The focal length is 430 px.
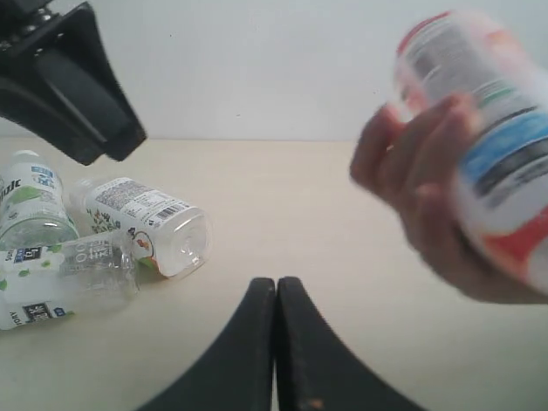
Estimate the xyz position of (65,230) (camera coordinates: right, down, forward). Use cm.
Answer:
(-17.6, 2.1, 36.8)

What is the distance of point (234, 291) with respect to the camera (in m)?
0.404

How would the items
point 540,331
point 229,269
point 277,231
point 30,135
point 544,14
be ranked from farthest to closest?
point 30,135
point 544,14
point 277,231
point 229,269
point 540,331

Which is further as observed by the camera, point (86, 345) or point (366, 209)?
point (366, 209)

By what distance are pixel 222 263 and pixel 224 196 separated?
0.134 m

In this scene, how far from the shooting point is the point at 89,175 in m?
0.611

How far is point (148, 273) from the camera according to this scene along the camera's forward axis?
0.430 m

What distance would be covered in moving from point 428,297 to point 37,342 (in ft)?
1.101

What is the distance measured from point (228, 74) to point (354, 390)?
607 mm

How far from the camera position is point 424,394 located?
0.310 metres

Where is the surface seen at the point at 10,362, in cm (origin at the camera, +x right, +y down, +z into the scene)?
(-20.8, 12.3, 34.6)

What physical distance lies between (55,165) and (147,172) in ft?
0.483

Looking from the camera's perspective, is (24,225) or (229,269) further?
(229,269)

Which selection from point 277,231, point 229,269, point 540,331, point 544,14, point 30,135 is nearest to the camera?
point 540,331

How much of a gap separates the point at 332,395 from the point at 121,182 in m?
0.351

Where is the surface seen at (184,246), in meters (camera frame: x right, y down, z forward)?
(-0.078, 0.036, 0.379)

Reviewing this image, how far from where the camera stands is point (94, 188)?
38.6cm

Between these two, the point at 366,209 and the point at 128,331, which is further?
the point at 366,209

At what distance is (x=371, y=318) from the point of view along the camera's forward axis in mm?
370

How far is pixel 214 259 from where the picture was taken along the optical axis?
0.445 m

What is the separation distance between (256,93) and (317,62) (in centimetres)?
10.1

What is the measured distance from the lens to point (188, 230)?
14.40 inches

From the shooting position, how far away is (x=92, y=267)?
1.067 ft
